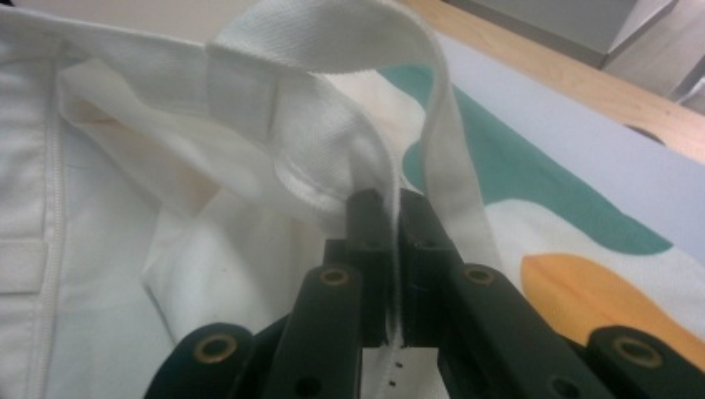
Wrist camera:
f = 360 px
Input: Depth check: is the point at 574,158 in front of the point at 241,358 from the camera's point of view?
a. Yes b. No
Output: b. No
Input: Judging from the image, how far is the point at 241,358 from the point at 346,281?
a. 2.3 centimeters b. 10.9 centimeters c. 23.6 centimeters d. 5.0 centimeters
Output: a. 2.3 centimeters
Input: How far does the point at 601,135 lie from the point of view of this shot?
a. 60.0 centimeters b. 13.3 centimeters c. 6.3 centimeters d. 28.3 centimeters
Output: d. 28.3 centimeters
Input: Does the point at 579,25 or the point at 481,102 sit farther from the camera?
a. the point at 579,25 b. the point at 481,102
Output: a. the point at 579,25
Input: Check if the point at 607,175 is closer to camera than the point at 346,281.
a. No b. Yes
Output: a. No
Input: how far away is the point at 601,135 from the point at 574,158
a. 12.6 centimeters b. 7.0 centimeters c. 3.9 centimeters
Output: c. 3.9 centimeters
